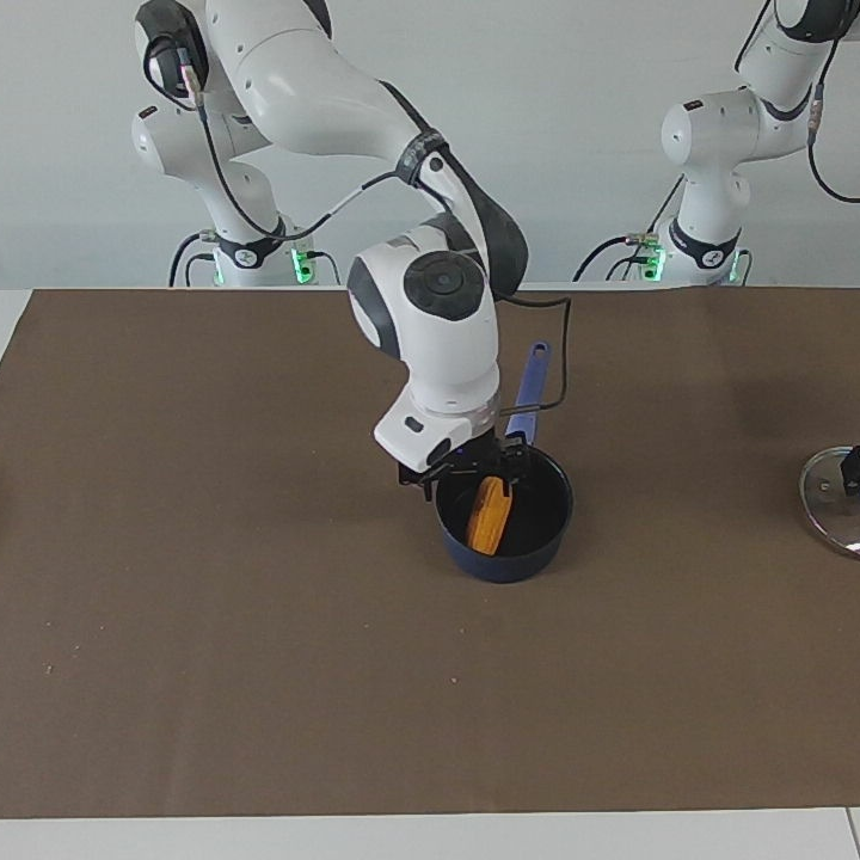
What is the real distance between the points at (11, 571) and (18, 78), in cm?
117.4
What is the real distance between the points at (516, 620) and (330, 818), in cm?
29.8
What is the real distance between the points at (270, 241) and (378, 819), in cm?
93.7
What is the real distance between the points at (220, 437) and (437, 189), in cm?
52.7
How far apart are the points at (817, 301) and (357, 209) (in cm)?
113.1
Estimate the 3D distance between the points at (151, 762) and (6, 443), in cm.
52.5
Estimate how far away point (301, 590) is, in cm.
92.2
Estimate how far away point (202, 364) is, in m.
1.14
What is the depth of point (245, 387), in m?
1.11
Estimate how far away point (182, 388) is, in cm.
110.7
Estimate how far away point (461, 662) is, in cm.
87.4
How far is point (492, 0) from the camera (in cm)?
147.0
